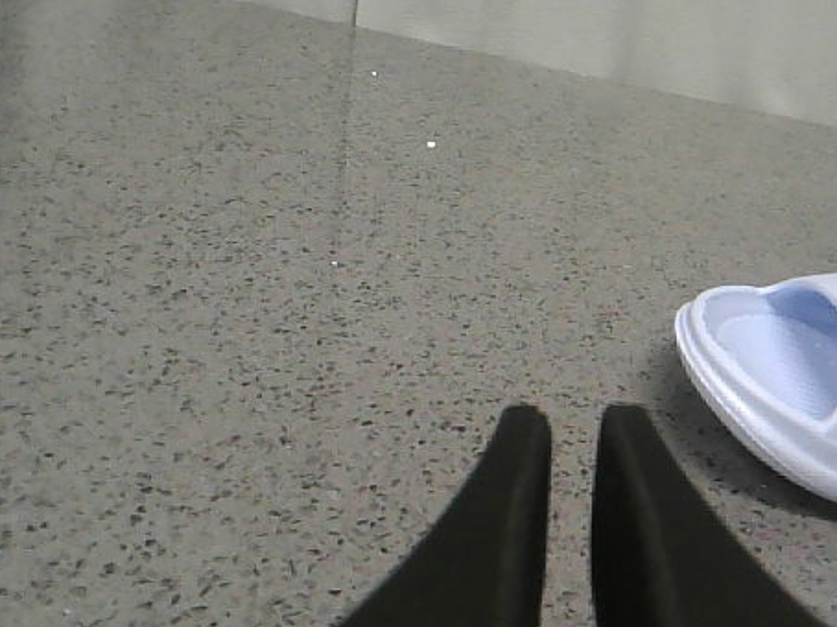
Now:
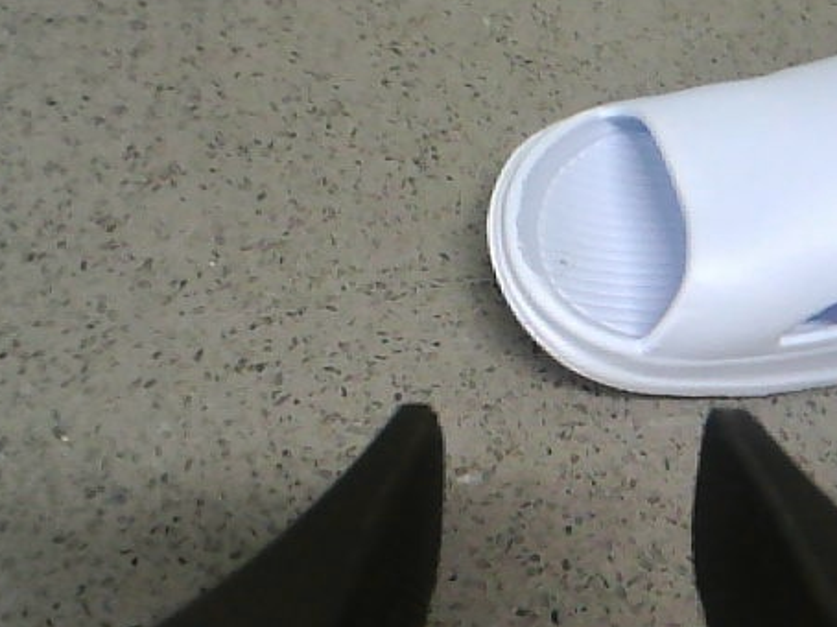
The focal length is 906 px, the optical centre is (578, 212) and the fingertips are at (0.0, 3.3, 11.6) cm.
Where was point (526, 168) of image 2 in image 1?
[707, 296]
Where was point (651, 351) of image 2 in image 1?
[834, 431]
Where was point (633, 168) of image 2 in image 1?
[794, 331]
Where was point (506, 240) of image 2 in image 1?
[694, 329]
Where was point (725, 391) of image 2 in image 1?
out of view
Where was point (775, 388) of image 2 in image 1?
out of view
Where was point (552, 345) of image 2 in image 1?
[739, 415]
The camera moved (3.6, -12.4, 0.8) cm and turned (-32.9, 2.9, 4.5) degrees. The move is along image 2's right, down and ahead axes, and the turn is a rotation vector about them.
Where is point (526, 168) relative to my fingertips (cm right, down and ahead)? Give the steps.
In image 1: (707, 296)
Lens distortion: small
Without the rotation = (707, 296) rotated by (32.9, -2.9, -4.5) degrees = (657, -271)
Shift in y = -271 - 168 = -439 px
Pixels from centre = -271 - 212 = -483 px
Depth = (focal length * move down - pixels from centre * move ahead) / shift = (906 * (-12.4) - (-483) * 0.8) / (-439) = (-11234.4 - (-386.4)) / (-439) = -10848 / (-439) = 24.7 cm
Right of the camera = (x - centre x) * depth / focal length = (526 - 578) * 24.7 / 906 = -1.4 cm
Down from the camera = (y - centre y) * depth / focal length = (168 - 212) * 24.7 / 906 = -1.2 cm
From the fingertips = (right, down, depth) - fingertips = (-1.4, -1.2, 24.7) - (0.0, 3.3, 11.6) = (-1.4, -4.5, 13.1) cm
If I closed now, would that point be between the fingertips? no
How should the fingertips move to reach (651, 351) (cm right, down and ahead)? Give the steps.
In image 1: (834, 431)
Lens distortion: small
Without the rotation = (834, 431) rotated by (32.9, -2.9, -4.5) degrees = (788, -125)
Shift in y = -125 - 351 = -476 px
Pixels from centre = -125 - 212 = -337 px
Depth = (focal length * move down - pixels from centre * move ahead) / shift = (906 * (-12.4) - (-337) * 0.8) / (-476) = (-11234.4 - (-269.6)) / (-476) = -10964.8 / (-476) = 23.0 cm
Right of the camera = (x - centre x) * depth / focal length = (651 - 578) * 23.0 / 906 = 1.9 cm
Down from the camera = (y - centre y) * depth / focal length = (351 - 212) * 23.0 / 906 = 3.5 cm
From the fingertips = (right, down, depth) - fingertips = (1.9, 3.5, 23.0) - (0.0, 3.3, 11.6) = (1.9, 0.2, 11.4) cm
If I closed now, would that point be between the fingertips? no
